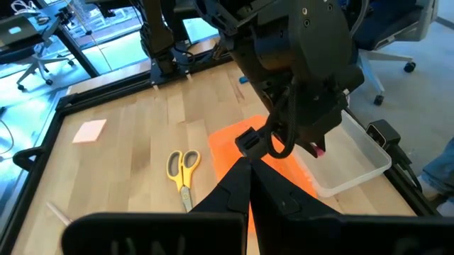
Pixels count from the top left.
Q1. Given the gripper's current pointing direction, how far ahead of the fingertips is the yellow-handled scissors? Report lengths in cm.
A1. 33.6

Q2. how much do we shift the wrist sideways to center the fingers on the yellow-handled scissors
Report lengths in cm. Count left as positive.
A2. 11.4

